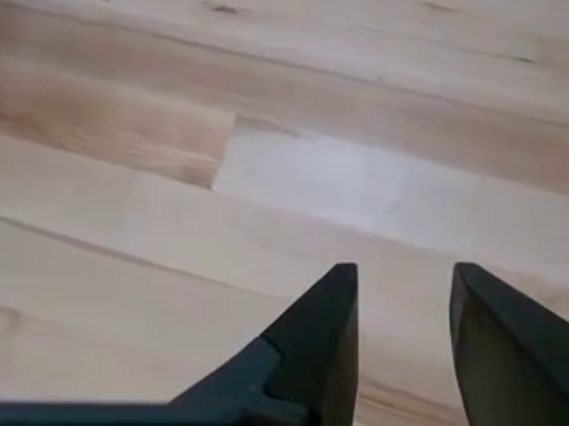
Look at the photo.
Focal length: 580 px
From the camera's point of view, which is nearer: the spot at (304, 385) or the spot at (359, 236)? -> The spot at (304, 385)
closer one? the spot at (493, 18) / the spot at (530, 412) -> The spot at (530, 412)
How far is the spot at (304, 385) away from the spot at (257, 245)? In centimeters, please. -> Around 23.8 cm
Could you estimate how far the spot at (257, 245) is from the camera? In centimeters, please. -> Around 29.9 cm
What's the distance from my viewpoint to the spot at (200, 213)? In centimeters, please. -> Around 30.8 cm
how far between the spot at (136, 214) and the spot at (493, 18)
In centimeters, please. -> Around 21.8 cm
